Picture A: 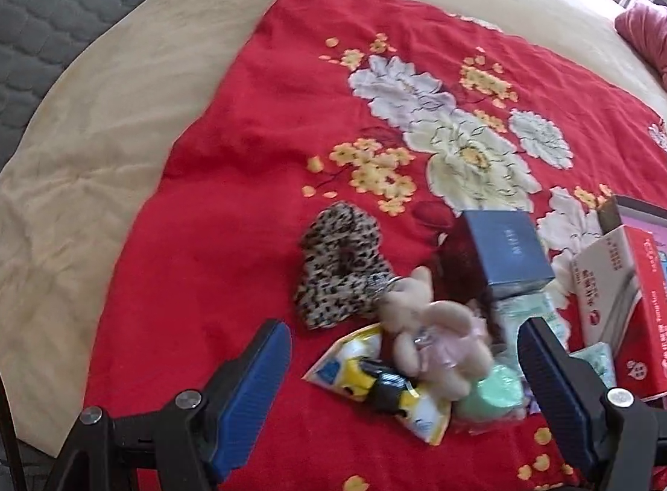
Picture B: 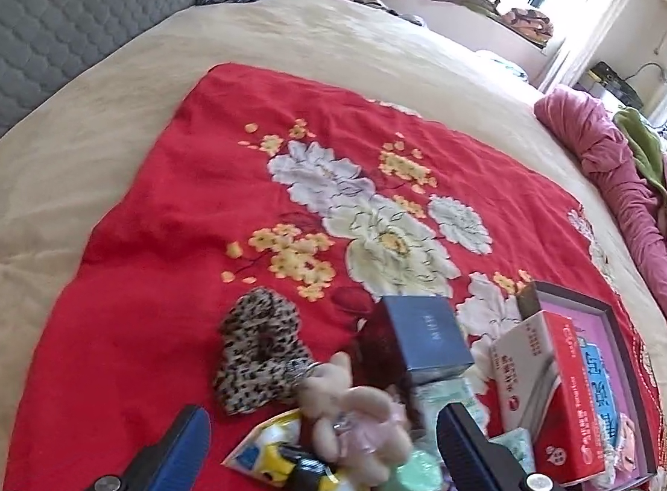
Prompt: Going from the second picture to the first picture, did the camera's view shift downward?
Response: Yes

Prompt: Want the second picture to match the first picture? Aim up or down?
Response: Down

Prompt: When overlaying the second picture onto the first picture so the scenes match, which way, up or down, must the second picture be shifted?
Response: Up

